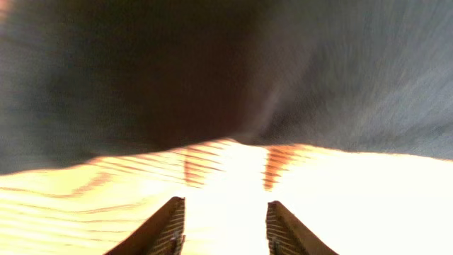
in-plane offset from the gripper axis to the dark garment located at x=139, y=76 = 3.1 cm left, then 5.2 cm up
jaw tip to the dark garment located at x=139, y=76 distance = 6.2 cm
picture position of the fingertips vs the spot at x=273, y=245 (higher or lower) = higher
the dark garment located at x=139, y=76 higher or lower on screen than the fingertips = higher
